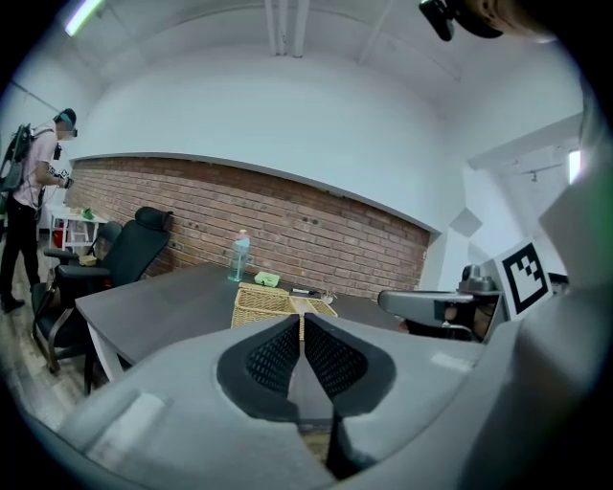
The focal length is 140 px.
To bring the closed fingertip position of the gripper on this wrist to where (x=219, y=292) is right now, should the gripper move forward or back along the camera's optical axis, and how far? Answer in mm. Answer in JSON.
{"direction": "forward", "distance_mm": 431}

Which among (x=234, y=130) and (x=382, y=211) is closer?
(x=234, y=130)

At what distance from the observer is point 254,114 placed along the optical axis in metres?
0.794

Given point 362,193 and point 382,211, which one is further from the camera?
point 382,211

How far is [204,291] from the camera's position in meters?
0.501

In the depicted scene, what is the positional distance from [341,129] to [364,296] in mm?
1260

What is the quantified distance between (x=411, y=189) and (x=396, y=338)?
4.134ft

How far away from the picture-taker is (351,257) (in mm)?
1030

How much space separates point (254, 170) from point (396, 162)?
104.6 cm

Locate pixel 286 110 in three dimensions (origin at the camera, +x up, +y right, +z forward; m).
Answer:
(0.962, -0.135, 0.816)

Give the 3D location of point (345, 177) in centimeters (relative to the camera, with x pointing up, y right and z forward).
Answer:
(43.2, 25.7, 87.2)

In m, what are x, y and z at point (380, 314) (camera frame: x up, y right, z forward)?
(-0.419, 0.444, 0.749)

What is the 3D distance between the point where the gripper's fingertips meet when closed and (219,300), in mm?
520

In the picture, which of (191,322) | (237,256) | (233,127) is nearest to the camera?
(191,322)

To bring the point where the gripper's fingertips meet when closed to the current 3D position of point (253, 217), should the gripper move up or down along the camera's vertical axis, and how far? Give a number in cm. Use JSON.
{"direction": "up", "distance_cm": 23.3}

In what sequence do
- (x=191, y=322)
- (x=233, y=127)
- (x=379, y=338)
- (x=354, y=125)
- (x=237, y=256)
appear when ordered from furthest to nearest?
(x=354, y=125)
(x=233, y=127)
(x=237, y=256)
(x=191, y=322)
(x=379, y=338)

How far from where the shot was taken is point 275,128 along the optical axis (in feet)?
2.671

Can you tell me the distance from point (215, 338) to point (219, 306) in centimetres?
48.2

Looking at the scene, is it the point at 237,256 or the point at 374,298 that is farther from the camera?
the point at 374,298

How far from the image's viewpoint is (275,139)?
817 millimetres

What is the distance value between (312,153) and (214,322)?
1.003 m

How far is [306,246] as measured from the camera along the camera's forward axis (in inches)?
39.02

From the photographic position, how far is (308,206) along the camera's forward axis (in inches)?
38.90

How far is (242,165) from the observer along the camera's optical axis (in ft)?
2.749

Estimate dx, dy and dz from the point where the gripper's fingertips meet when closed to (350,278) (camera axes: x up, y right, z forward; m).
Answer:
(-0.201, 0.321, 0.921)

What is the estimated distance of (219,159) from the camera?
2.625 ft

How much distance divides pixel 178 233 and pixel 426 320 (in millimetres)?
1334
